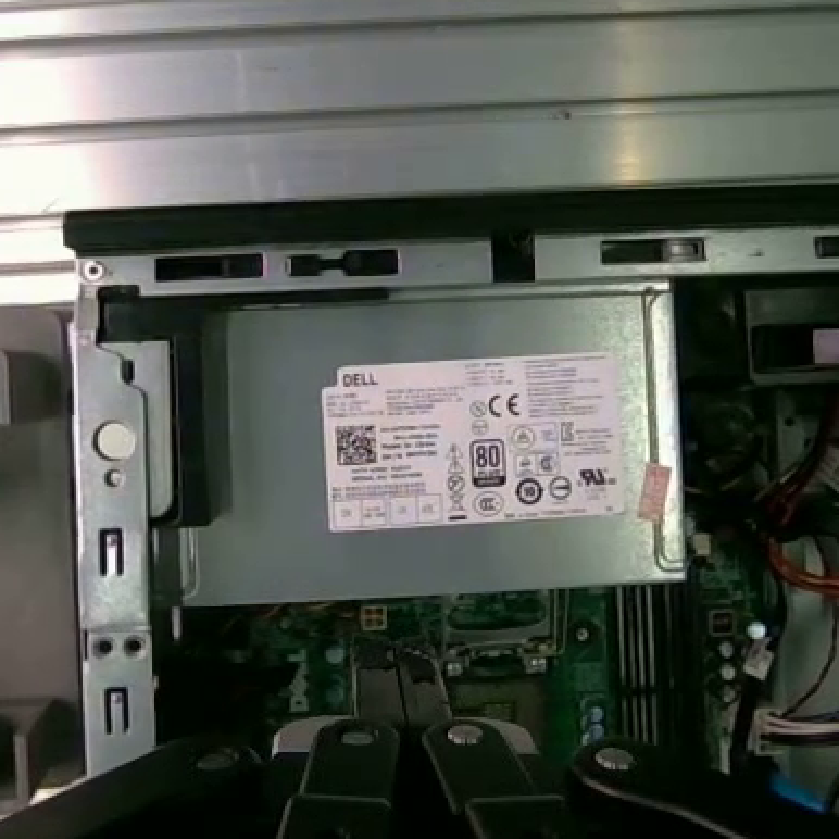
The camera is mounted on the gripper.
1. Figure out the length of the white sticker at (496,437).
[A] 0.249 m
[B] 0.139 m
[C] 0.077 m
C
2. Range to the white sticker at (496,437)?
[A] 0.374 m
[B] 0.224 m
B
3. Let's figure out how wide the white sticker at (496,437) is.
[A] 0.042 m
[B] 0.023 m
A
